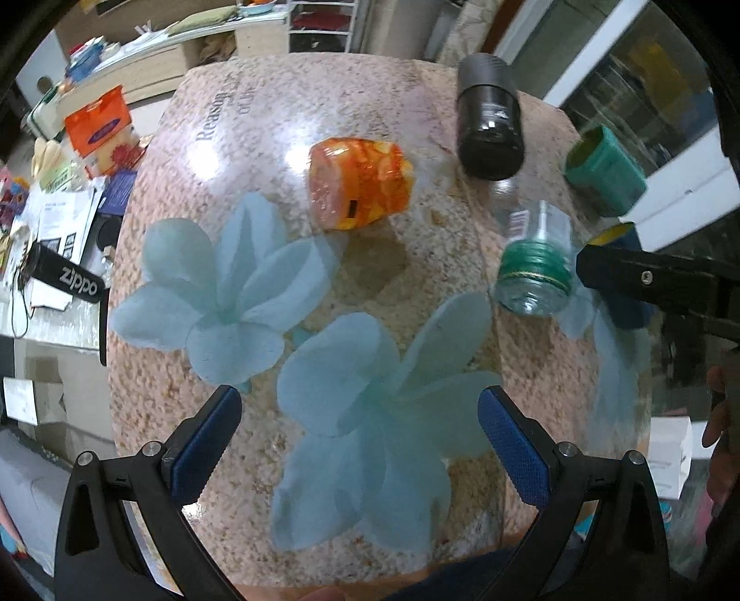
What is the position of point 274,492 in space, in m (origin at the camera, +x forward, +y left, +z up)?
(0.165, 0.065, -0.132)

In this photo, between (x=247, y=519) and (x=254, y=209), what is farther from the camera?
(x=254, y=209)

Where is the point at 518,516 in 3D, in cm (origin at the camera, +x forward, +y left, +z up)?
(18.6, -14.7, -19.9)

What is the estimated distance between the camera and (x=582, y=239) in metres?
0.27

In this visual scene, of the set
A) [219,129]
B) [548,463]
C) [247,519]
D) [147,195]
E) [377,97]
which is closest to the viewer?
[548,463]

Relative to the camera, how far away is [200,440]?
72 mm

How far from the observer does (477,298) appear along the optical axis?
0.22 m

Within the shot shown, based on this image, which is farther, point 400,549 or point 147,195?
point 147,195

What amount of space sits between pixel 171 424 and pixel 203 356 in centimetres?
6.1

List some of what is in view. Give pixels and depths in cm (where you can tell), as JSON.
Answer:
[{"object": "green band", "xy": [532, 263]}, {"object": "teal cup", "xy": [603, 168]}, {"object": "black Zippo box", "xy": [69, 277]}, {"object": "orange packet", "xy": [99, 127]}, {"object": "black cup", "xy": [488, 122], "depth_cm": 19.5}, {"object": "orange patterned cup", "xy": [360, 184], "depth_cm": 15.9}]

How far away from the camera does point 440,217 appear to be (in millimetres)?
233

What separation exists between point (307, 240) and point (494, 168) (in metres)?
0.18

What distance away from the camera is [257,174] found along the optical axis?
0.21m

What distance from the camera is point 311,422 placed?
0.596ft

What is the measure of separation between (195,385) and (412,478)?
0.567ft

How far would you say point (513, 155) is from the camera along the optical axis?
0.20 m

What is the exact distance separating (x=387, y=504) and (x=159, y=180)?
1.126 feet

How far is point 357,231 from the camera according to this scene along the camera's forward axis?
0.22 meters
